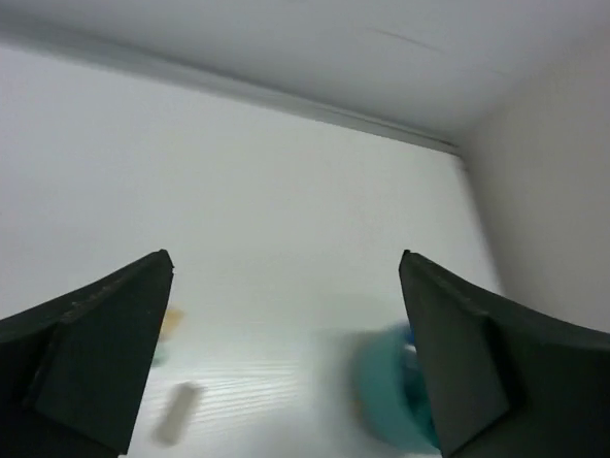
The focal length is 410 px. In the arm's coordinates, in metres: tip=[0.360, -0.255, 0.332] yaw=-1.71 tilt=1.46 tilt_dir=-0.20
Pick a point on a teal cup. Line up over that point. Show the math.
Teal cup: at (386, 390)
Where the gripper would land: (132, 390)
Offset right in the picture ~ 0.248 m
Offset up in the picture ~ 0.005 m
Picture right, in the arm's axes = (cos(yaw), sin(yaw)) = (cos(-1.71), sin(-1.71)) = (-0.139, -0.990)
Picture up, in the arm's axes = (-sin(yaw), cos(yaw)) = (0.990, -0.139)
Move = offset right * picture right + offset up * picture up = 0.248 * (-0.139, -0.990) + 0.005 * (0.990, -0.139) = (-0.030, -0.246) m
Goal = tip + move = (0.360, -0.255) + (-0.030, -0.246) = (0.330, -0.501) m
Distance to move = sqrt((-0.030)**2 + (-0.246)**2) = 0.248 m
Lined up to begin with (within 0.02 m)? 0.248 >= 0.02, so no
